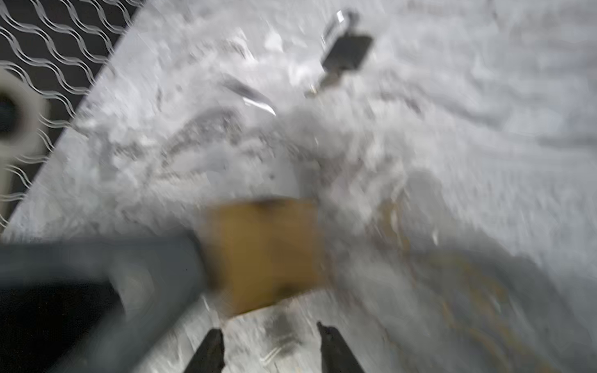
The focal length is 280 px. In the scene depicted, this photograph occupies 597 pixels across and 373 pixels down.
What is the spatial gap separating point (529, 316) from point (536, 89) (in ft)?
0.363

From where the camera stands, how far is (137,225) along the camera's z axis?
10.79 inches

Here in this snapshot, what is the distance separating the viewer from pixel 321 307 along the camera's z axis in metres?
0.164

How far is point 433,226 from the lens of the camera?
0.156m

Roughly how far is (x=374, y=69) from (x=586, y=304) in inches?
6.67

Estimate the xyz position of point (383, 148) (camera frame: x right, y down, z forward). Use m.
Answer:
(0.054, -0.024, 0.188)

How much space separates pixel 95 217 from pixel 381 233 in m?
0.338

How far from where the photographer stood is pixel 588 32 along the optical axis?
0.163 meters

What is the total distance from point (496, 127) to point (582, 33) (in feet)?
0.208

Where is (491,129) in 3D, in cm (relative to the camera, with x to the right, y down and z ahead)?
(10.5, -3.0, 16.4)

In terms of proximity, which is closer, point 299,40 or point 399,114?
point 399,114

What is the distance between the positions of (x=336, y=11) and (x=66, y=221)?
0.419 metres

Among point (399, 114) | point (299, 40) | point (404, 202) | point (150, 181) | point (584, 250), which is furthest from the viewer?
point (150, 181)

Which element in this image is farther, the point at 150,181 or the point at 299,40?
the point at 150,181

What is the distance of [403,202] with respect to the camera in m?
0.168

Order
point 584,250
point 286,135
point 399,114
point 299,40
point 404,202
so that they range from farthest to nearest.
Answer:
point 299,40
point 286,135
point 399,114
point 404,202
point 584,250

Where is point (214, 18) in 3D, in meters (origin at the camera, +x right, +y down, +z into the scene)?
(-0.122, -0.226, 0.384)

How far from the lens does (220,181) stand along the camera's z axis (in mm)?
245

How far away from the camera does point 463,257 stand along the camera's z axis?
0.476ft

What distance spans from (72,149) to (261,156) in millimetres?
421

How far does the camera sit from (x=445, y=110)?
18.0 centimetres

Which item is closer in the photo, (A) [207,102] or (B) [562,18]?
(B) [562,18]

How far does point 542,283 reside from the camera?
0.426 ft
